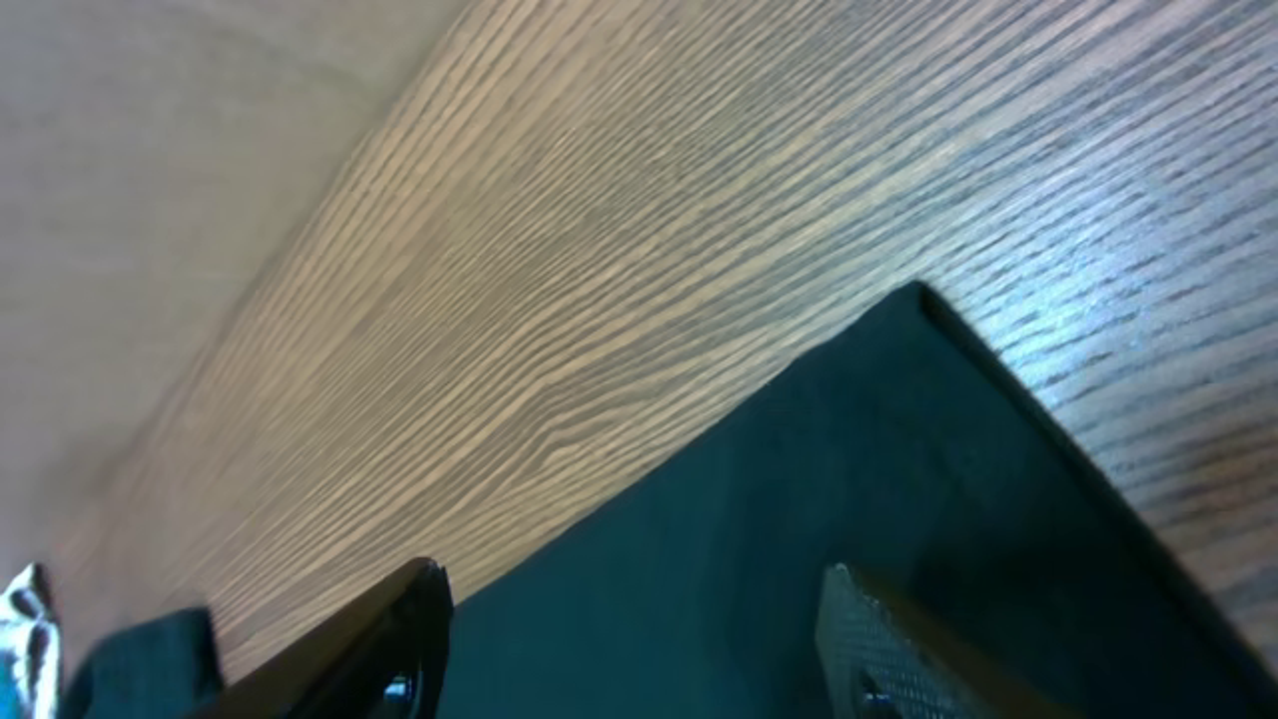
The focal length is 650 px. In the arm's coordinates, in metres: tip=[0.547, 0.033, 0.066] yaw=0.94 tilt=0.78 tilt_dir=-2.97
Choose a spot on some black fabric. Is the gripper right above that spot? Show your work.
Black fabric: at (893, 468)
Spot straight below the gripper: (815, 523)
Offset right in the picture ≈ 0.019 m
Offset up in the picture ≈ 0.014 m
Picture right, in the arm's axes = (cos(yaw), sin(yaw)) = (cos(0.94), sin(0.94)) = (0.590, 0.808)
Picture up, in the arm's axes = (-sin(yaw), cos(yaw)) = (-0.808, 0.590)
Move = offset right × picture right + offset up × picture up = 0.019 × (0.590, 0.808) + 0.014 × (-0.808, 0.590) = (0.000, 0.024) m
New position = tip + move = (0.547, 0.033) + (0.000, 0.024) = (0.547, 0.057) m
Distance to move = √(0.000² + 0.024²) = 0.024 m
Lined up (within 0.02 m)? 0.024 ≥ 0.02, so no
